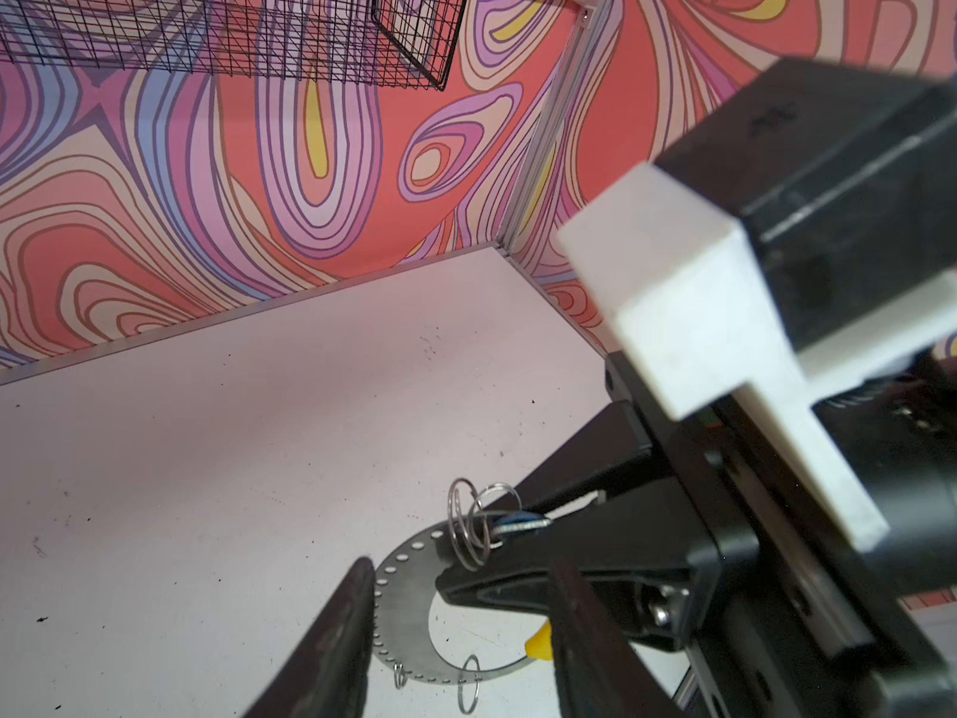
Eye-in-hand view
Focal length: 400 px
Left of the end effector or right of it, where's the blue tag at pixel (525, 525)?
right

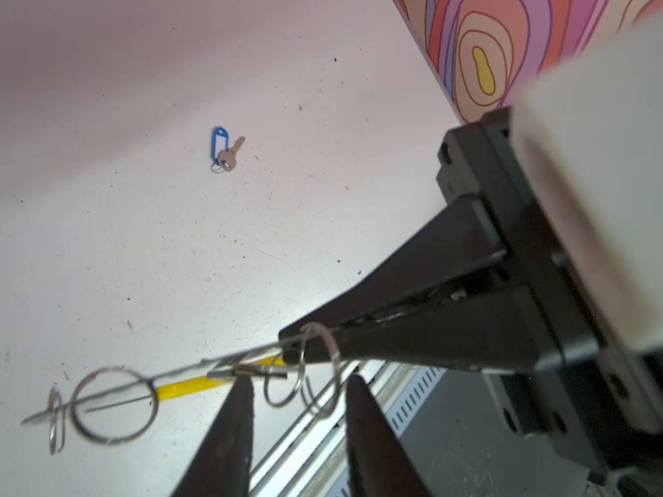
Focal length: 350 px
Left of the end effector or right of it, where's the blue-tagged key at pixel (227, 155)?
left

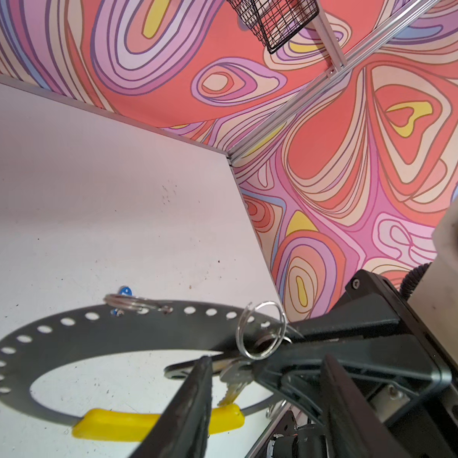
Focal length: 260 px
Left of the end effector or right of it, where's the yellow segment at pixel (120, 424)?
left

